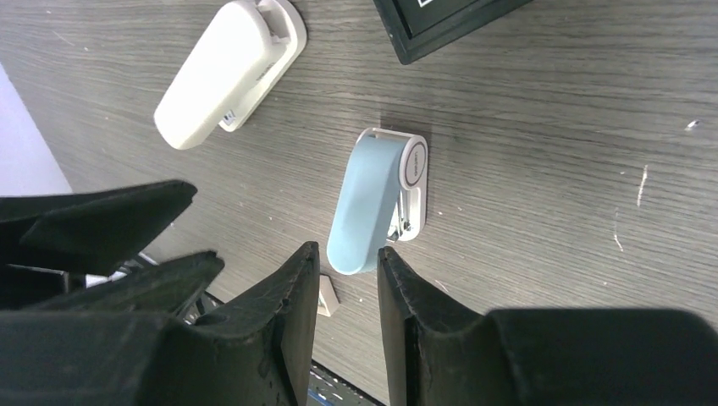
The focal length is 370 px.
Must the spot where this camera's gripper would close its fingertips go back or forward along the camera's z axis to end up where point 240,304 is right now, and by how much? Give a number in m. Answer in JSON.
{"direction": "back", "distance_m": 0.066}

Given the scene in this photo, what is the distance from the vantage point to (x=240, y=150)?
26.9cm

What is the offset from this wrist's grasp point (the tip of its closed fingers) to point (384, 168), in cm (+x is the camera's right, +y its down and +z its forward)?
(1.6, -3.5, 1.2)

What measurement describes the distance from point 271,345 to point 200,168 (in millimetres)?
289

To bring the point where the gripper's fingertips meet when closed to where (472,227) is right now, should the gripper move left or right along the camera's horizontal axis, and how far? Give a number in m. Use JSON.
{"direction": "right", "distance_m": 0.062}

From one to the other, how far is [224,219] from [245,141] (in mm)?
106

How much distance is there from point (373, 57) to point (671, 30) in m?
0.107

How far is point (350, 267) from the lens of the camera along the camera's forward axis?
6.42 inches

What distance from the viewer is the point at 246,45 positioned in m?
0.163

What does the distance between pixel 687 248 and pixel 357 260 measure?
12.5 cm

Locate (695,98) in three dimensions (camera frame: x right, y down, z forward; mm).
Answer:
(106, -34, 113)

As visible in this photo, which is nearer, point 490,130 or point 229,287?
point 490,130

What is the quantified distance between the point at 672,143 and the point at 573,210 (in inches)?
1.59

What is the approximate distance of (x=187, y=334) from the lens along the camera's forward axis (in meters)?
0.039

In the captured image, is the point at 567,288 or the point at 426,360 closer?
the point at 426,360

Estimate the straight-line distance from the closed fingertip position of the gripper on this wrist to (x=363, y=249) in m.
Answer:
0.012

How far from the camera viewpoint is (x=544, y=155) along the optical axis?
0.147m

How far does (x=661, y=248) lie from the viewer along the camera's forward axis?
138 millimetres

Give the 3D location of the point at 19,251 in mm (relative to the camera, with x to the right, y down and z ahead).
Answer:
(-145, 19, 156)

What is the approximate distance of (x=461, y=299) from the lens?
0.213 m

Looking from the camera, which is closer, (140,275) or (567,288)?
(140,275)

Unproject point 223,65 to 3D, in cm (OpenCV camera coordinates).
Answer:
(-6.3, -6.8, 17.3)

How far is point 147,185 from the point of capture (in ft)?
0.562

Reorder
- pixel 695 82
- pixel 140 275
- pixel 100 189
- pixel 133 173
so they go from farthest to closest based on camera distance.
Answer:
pixel 100 189 > pixel 133 173 > pixel 140 275 > pixel 695 82

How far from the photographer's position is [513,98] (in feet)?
0.471

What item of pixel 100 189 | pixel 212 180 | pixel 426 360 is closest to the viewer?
pixel 426 360

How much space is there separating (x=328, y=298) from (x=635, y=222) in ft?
0.665
